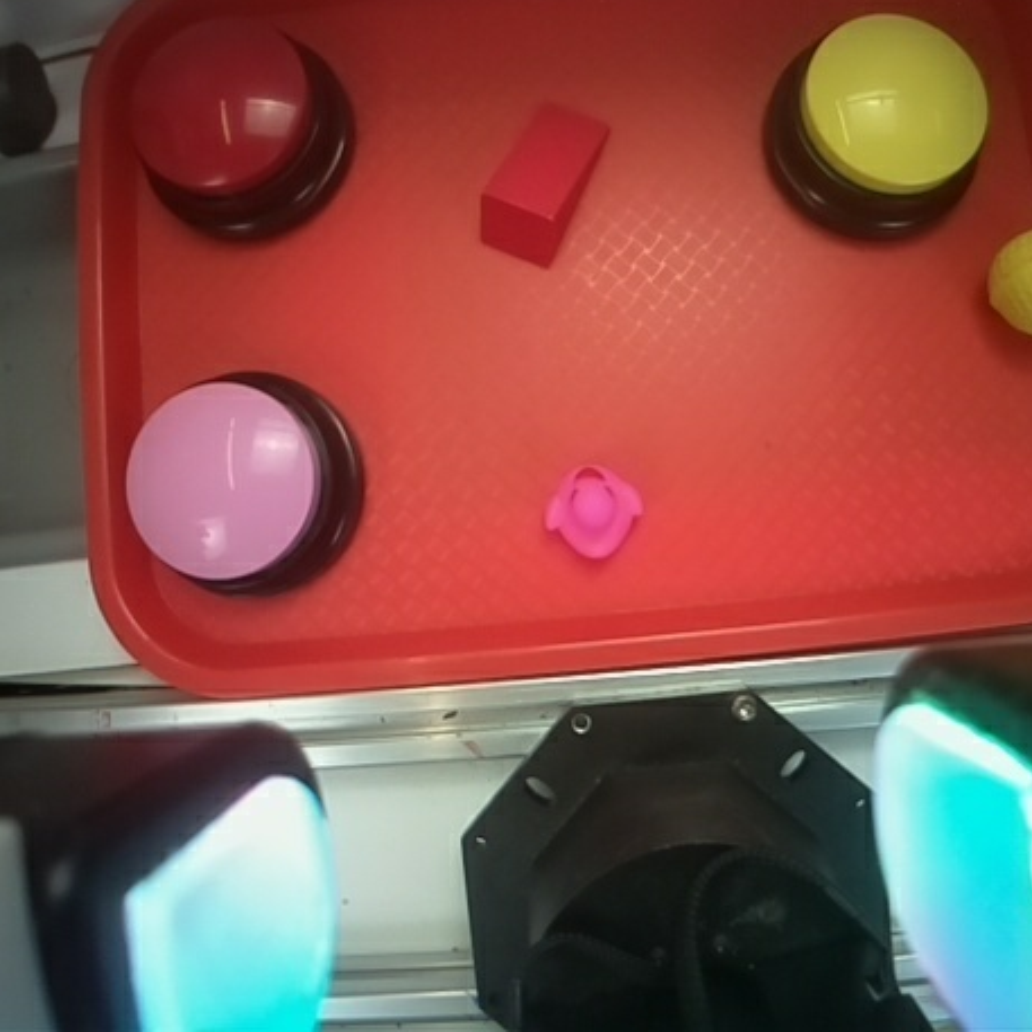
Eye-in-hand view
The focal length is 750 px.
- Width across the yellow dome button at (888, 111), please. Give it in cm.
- 7.0 cm
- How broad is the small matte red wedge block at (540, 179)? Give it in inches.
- 1.2 in
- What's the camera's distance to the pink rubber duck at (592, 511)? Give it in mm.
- 266 mm
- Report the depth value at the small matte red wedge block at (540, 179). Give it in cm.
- 27.0 cm
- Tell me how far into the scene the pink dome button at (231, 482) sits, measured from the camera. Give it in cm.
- 25.4 cm
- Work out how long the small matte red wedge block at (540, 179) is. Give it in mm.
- 61 mm
